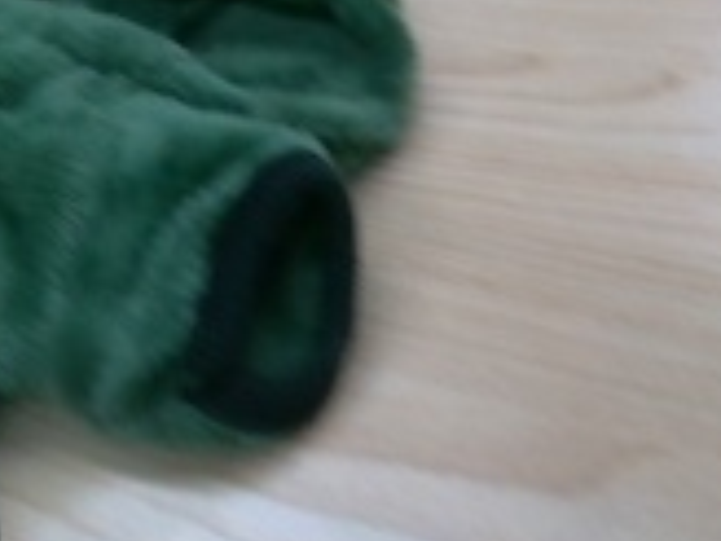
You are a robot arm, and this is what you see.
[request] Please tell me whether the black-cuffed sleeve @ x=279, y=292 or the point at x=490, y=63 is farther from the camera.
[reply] I'd go with the point at x=490, y=63.
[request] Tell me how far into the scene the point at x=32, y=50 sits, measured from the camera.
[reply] Maybe 21.3 centimetres.
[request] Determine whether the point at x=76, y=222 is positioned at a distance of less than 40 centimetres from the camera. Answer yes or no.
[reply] yes
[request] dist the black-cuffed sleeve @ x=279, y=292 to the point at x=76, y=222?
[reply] Around 4.1 centimetres, point to point.
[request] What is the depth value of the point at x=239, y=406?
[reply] Estimated at 17.0 centimetres.
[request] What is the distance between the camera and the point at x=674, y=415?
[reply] Around 16.6 centimetres.
